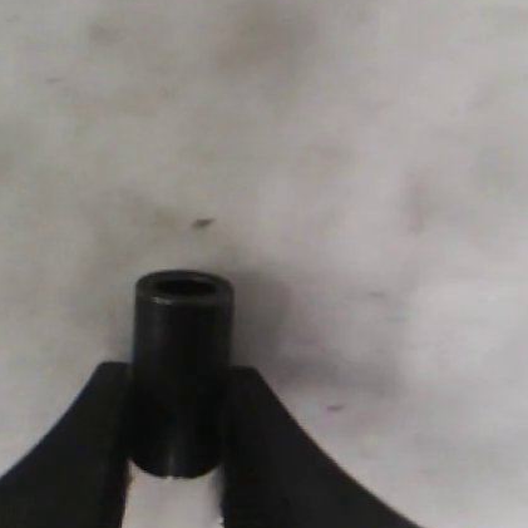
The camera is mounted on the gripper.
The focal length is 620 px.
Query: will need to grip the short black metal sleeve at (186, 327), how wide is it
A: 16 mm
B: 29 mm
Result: A
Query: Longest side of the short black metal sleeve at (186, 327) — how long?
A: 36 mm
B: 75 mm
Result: A
